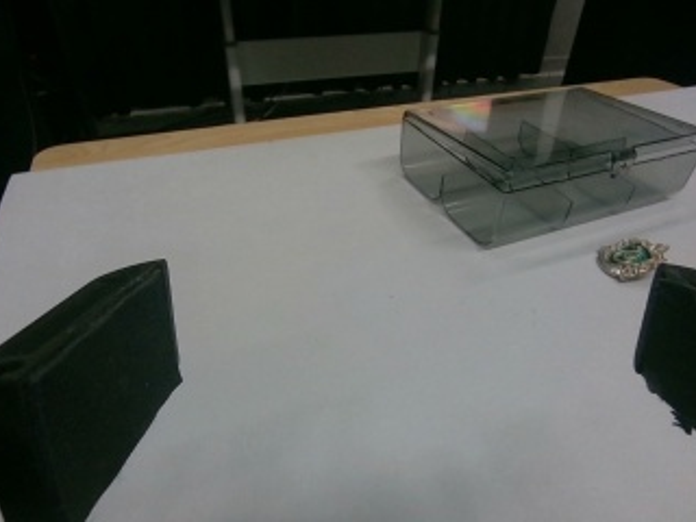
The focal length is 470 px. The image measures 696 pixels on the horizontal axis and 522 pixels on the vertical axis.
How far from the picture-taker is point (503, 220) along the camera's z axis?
0.29 m

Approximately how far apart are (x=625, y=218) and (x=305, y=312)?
244 millimetres

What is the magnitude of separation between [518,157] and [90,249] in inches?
10.47

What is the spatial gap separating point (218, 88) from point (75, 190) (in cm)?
194.3

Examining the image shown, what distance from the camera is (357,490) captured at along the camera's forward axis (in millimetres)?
176

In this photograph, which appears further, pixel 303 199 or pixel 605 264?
pixel 303 199

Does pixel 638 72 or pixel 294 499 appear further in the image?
pixel 638 72

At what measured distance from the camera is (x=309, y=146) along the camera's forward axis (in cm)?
41.4

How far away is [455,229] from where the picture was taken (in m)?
0.32

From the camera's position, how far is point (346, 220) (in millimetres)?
322

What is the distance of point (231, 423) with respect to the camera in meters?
0.20

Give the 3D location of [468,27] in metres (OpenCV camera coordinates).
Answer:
(0.593, -1.146, 2.288)

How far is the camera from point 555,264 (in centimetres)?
28.9

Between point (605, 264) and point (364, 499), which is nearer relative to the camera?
point (364, 499)

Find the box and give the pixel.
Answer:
(549,166)

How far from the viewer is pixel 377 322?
0.808 feet

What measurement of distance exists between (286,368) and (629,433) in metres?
0.15

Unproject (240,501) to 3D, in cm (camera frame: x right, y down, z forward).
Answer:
(-3.9, 8.8, 17.3)
